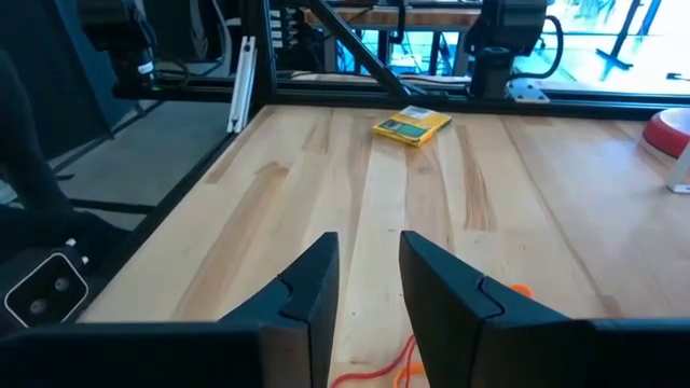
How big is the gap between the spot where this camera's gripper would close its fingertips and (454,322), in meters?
0.042

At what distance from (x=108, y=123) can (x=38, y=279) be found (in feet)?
8.441

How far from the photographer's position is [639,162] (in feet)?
1.354

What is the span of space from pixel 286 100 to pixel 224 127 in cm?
11.6

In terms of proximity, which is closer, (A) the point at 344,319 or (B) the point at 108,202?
(A) the point at 344,319

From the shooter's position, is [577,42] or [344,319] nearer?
[344,319]

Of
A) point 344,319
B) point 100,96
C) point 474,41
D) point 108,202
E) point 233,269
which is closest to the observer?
point 344,319

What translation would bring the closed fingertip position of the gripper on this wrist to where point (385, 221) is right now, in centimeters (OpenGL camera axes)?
(2.9, -0.9, -22.1)

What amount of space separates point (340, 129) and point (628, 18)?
4342 millimetres

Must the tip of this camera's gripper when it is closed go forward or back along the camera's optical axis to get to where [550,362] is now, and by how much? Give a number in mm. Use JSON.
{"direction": "back", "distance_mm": 66}

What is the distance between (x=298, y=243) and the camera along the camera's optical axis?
30.7 centimetres

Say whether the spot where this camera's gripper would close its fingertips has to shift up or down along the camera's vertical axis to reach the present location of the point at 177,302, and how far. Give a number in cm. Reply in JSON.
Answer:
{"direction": "down", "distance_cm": 6.2}

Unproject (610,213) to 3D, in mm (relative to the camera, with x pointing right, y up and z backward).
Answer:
(257, -21, -335)

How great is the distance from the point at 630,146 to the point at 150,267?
1.843 feet

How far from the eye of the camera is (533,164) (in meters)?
0.412

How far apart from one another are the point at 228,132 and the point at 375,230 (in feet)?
0.925

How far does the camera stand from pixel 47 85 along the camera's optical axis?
194.8 cm

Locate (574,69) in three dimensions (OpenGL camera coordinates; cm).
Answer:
(212.5, 113.0, -320.3)

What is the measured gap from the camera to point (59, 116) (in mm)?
2031

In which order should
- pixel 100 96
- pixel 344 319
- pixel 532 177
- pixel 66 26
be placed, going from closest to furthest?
pixel 344 319
pixel 532 177
pixel 66 26
pixel 100 96

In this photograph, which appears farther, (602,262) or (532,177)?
(532,177)

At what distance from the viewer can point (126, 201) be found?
5.556 ft

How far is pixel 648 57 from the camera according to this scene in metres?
3.347

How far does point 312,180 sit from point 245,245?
0.374 ft

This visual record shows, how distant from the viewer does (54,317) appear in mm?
225

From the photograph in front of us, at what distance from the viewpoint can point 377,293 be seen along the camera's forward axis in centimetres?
26.2

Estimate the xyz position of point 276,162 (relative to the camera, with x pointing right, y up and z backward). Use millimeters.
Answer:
(-80, 36, -423)
